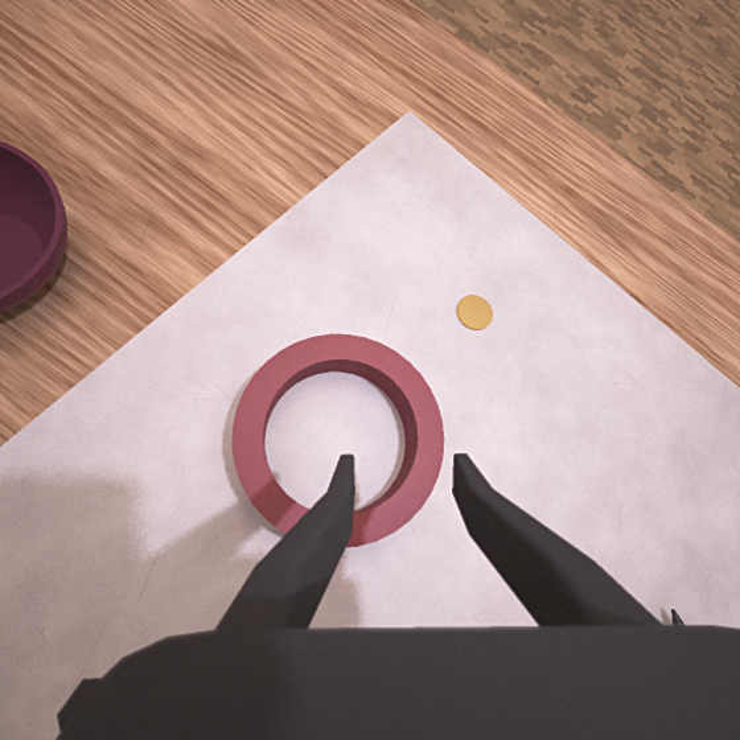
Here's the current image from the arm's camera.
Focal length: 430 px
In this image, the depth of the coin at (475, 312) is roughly 0.27 m.
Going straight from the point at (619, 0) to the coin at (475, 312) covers 2.55 m.
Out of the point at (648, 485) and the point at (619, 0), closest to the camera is the point at (648, 485).
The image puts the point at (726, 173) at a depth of 1.73 m.
